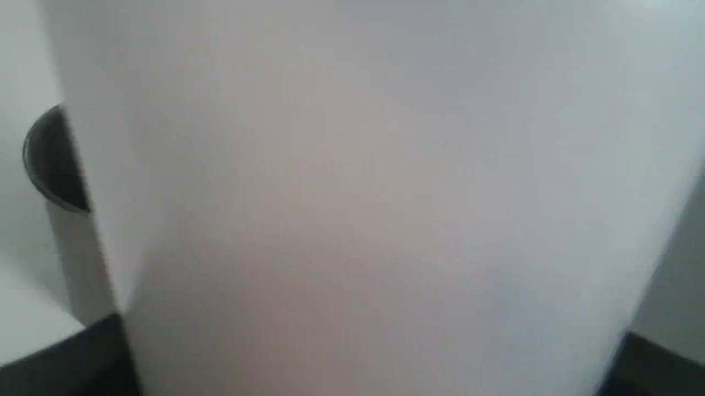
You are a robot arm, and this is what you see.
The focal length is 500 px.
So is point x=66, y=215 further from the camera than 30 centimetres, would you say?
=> no
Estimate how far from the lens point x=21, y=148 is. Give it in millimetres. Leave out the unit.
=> 371
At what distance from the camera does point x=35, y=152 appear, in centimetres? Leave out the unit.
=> 22.4
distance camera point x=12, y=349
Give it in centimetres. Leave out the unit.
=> 27.5
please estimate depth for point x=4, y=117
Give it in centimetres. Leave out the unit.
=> 38.5
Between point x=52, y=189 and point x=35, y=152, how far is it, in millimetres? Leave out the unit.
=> 18
